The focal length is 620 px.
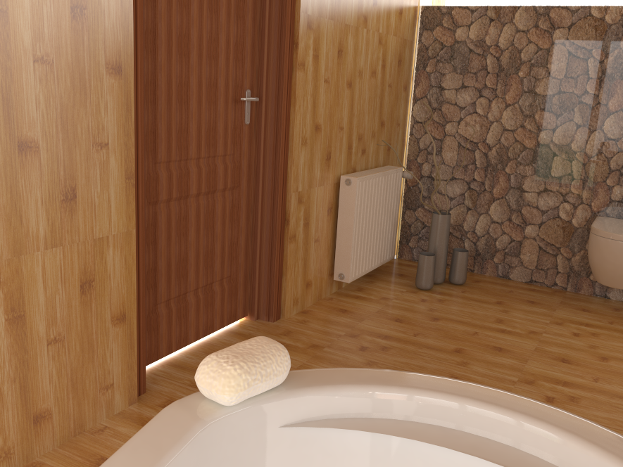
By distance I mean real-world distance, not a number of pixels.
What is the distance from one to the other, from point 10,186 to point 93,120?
0.34 meters

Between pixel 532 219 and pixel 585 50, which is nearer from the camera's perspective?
pixel 585 50

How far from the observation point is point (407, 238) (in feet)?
14.4

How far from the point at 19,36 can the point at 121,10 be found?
38cm

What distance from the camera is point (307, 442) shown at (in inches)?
40.8

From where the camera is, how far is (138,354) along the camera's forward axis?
2311 mm

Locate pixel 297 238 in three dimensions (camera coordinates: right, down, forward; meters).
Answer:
(-0.07, 0.02, 3.17)

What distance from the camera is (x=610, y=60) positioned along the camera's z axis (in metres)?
3.57

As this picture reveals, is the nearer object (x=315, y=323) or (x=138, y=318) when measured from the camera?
(x=138, y=318)

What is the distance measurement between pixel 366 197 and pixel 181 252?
1.26 meters

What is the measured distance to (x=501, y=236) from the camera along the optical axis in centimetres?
405

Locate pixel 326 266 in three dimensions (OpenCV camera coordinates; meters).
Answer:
(0.09, 0.19, 3.52)

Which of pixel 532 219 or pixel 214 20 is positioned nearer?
pixel 214 20

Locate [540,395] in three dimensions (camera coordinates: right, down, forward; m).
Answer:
(0.94, 0.66, 2.53)

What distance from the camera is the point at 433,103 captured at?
13.5 ft

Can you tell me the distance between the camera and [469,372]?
271 centimetres

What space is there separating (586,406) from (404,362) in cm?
75

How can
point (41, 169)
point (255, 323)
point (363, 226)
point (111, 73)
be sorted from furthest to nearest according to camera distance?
point (363, 226) → point (255, 323) → point (111, 73) → point (41, 169)

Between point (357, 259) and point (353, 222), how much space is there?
25 centimetres

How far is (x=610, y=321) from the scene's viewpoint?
343 centimetres

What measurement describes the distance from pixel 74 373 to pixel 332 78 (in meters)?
1.93

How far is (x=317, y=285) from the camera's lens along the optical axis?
345 centimetres

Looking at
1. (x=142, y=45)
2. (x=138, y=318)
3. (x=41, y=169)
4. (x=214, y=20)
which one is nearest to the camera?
(x=41, y=169)
